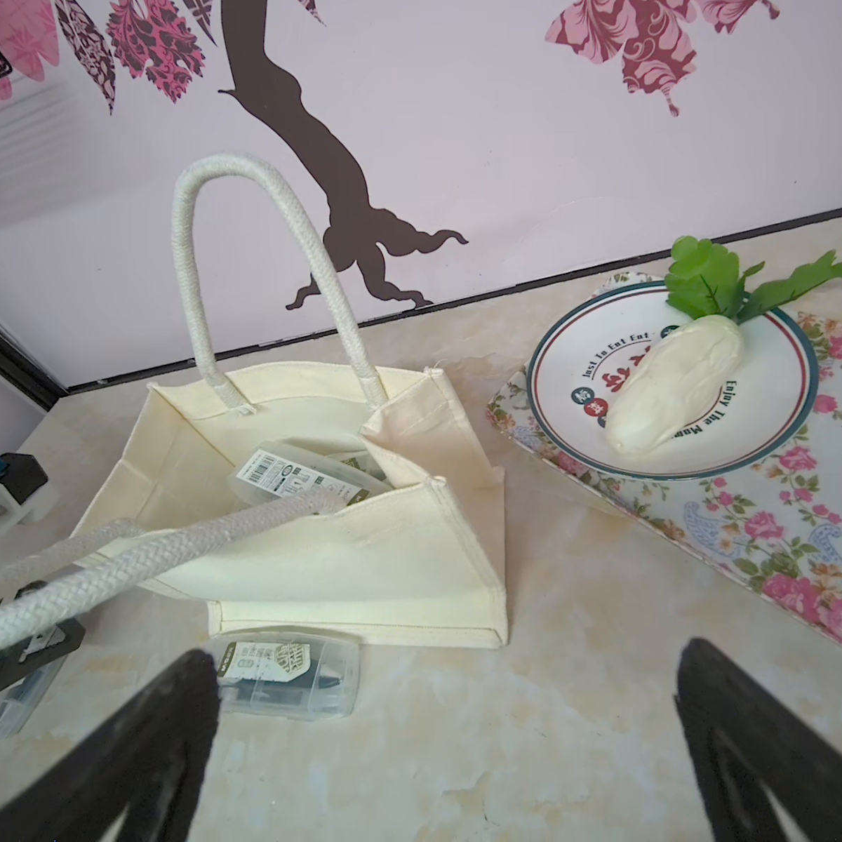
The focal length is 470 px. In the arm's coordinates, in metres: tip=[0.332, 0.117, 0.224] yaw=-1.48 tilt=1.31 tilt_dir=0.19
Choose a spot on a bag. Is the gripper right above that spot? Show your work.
Bag: pixel (387, 571)
Where the gripper would land: (591, 840)
Error right in the picture ≈ -0.078 m
Error up in the picture ≈ 0.098 m
Picture right, in the arm's axes = (cos(yaw), sin(yaw)) = (cos(-1.48), sin(-1.48)) = (0.091, -0.996)
Picture up, in the arm's axes = (-sin(yaw), cos(yaw)) = (0.996, 0.091)
Move = error right * picture right + error up * picture up = -0.078 * (0.091, -0.996) + 0.098 * (0.996, 0.091) = (0.091, 0.087) m
Goal = tip + move = (0.332, 0.117) + (0.091, 0.087) = (0.423, 0.204) m
Distance to move = sqrt(0.091^2 + 0.087^2) = 0.126 m
Lined up (within 0.02 m)? 0.126 >= 0.02, so no
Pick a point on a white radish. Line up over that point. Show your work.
White radish: pixel (686, 366)
Where the gripper would land: (591, 840)
Error right in the picture ≈ 0.120 m
Error up in the picture ≈ 0.221 m
Picture right, in the arm's axes = (cos(yaw), sin(yaw)) = (cos(-1.48), sin(-1.48)) = (0.091, -0.996)
Picture up, in the arm's axes = (-sin(yaw), cos(yaw)) = (0.996, 0.091)
Move = error right * picture right + error up * picture up = 0.120 * (0.091, -0.996) + 0.221 * (0.996, 0.091) = (0.231, -0.099) m
Goal = tip + move = (0.332, 0.117) + (0.231, -0.099) = (0.563, 0.018) m
Distance to move = sqrt(0.231^2 + (-0.099)^2) = 0.251 m
Lined up before moving (within 0.02 m)? 0.251 >= 0.02, so no
